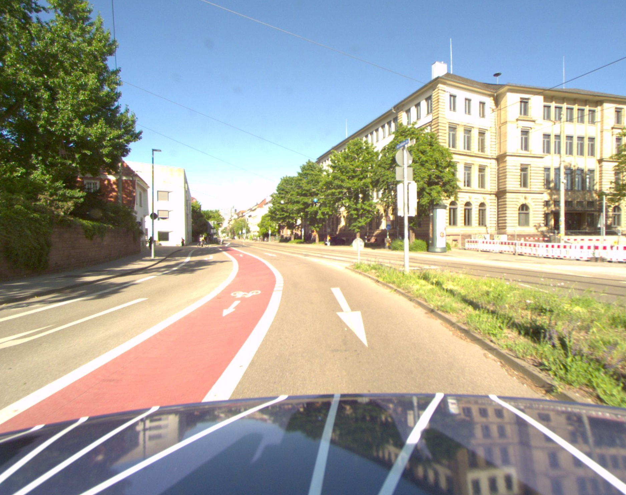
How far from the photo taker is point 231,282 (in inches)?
470

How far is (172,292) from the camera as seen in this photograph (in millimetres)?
10417

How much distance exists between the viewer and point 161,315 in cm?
733

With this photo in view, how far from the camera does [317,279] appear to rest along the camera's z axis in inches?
466

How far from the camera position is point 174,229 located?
54818 millimetres

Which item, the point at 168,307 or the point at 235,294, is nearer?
the point at 168,307

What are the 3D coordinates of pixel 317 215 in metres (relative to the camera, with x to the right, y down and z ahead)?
(0.79, -5.74, 53.88)

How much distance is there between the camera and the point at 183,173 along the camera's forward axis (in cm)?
5490

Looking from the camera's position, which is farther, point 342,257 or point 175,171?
point 175,171

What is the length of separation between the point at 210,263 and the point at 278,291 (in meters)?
12.7

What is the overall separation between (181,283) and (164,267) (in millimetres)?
8113

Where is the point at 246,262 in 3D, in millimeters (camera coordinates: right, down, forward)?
(-4495, 1027, 20858)

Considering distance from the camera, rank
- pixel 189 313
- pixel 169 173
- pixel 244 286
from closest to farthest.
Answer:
pixel 189 313
pixel 244 286
pixel 169 173

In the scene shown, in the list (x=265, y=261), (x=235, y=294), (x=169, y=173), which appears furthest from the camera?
(x=169, y=173)

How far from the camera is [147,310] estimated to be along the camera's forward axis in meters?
7.97

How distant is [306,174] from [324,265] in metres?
41.0

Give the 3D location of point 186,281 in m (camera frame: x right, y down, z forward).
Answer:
(-5.17, 1.40, 12.93)

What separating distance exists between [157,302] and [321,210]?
4577 cm

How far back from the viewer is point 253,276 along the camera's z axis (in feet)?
45.2

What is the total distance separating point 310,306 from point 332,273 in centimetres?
605

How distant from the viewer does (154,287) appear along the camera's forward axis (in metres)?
11.7

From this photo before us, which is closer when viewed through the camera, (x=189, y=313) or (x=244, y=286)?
(x=189, y=313)

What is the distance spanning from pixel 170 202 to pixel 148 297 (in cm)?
5013
